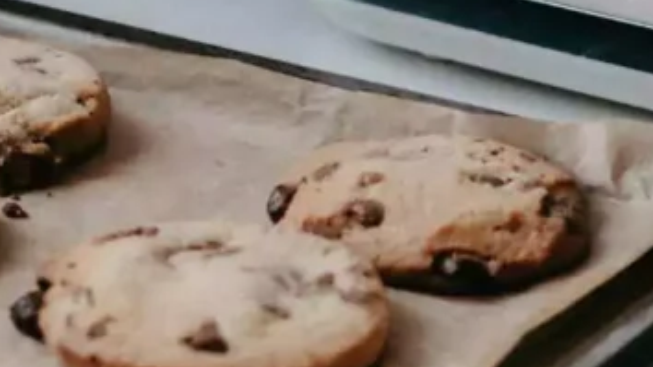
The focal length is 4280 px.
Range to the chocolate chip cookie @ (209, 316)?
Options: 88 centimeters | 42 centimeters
88 centimeters
